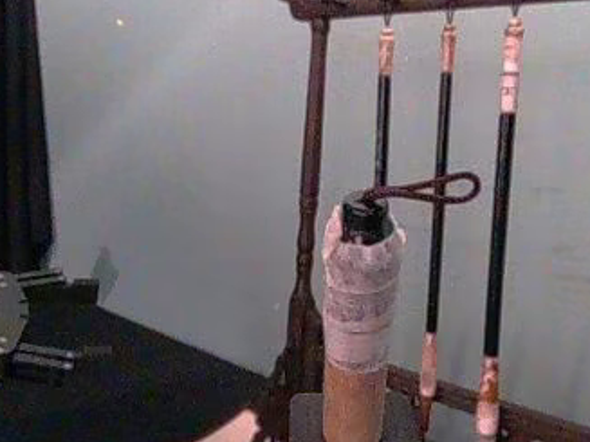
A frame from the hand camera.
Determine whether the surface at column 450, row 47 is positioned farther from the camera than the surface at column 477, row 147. No.
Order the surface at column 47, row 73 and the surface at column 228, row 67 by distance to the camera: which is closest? The surface at column 228, row 67.
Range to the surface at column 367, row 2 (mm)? 436 mm.
